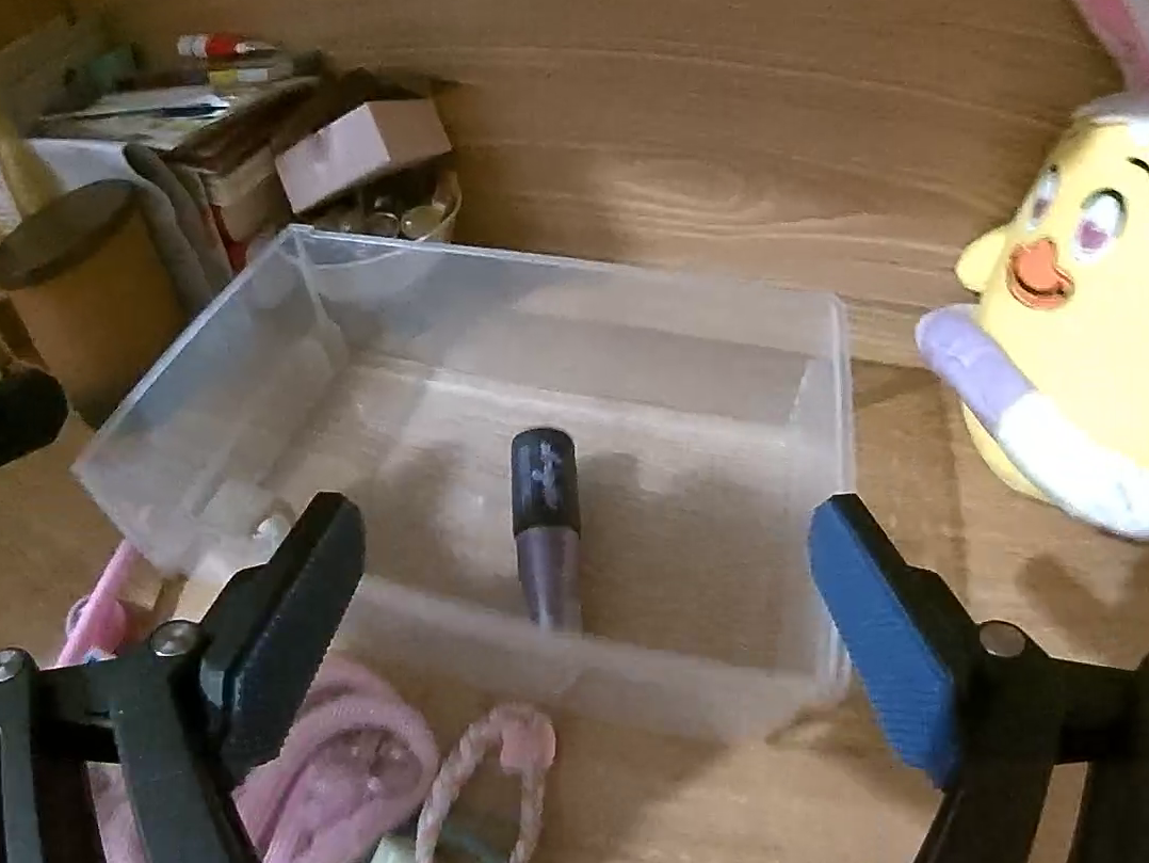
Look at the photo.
Query: I'm curious how wide the black cap is. Use centimetres.
Result: 2.5 cm
Query: Taking depth into account, what's the distance between the yellow bunny plush at (1130, 330) and the black cap at (546, 528), in centimetres?
Result: 22.6 cm
Query: In this picture, how far from the camera is the yellow bunny plush, in centimetres?
Result: 17.2 cm
